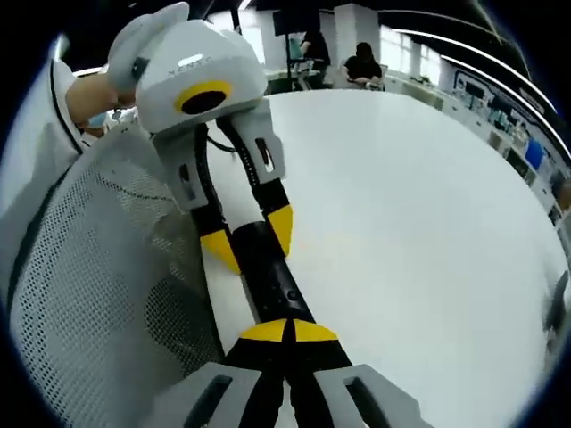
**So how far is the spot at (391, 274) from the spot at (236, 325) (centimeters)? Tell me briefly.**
About 15.0 cm, straight-line.

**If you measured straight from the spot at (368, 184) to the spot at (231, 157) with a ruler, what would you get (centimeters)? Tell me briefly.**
About 23.6 cm apart.

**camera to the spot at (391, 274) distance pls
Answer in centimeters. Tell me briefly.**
I'd estimate 15.8 cm.

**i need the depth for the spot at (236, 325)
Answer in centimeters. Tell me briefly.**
Somewhere near 14.2 cm.

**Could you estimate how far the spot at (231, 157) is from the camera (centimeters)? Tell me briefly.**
Approximately 31.3 cm.

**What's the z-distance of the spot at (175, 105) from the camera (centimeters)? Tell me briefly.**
It's 6.5 cm away.

